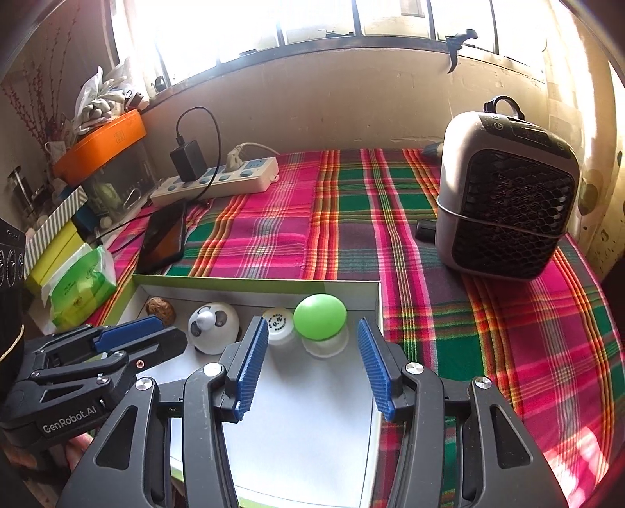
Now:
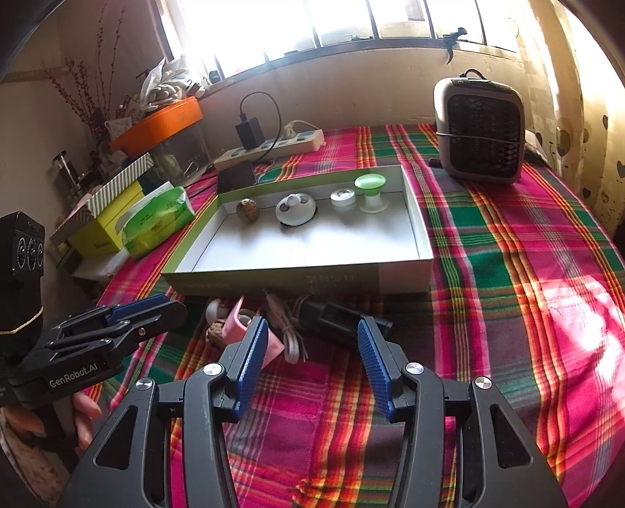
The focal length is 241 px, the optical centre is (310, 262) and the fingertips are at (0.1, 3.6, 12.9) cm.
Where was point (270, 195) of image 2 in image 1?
[189, 291]
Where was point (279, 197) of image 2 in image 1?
[196, 300]
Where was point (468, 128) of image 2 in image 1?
[490, 207]
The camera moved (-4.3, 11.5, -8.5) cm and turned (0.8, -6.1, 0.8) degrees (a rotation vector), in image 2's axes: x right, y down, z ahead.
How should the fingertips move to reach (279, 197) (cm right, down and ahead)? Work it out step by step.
In image 1: (196, 300)
Lens distortion: small
With the camera's turn undone = (196, 300) rotated by (-0.8, 6.1, -0.8) degrees = (226, 303)
Disparity in y = 303 - 197 = 106 px
Pixels from centre = 303 - 262 = 41 px
Depth = (focal length × move down - pixels from centre × move ahead) / disparity = (241 × 11.5 - 41 × (-8.5)) / 106 = (2771.5 - (-348.5)) / 106 = 3120 / 106 = 29.4 cm
Right of the camera ≈ -3.9 cm
Down from the camera ≈ -8.2 cm
From the fingertips = (right, down, depth) - fingertips = (-3.9, -8.2, 29.4) - (0.1, 3.6, 12.9) = (-4.0, -11.8, 16.5) cm
If I closed now, would that point be between the fingertips? no
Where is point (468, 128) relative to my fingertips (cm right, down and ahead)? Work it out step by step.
In image 1: (490, 207)
Lens distortion: too large to triangulate
Depth by eye ≈ 19.7 cm
Right of the camera ≈ 17.8 cm
Down from the camera ≈ -15.1 cm
From the fingertips = (right, down, depth) - fingertips = (17.8, -15.1, 19.7) - (0.1, 3.6, 12.9) = (17.7, -18.7, 6.8) cm
If I closed now, would that point be between the fingertips? no
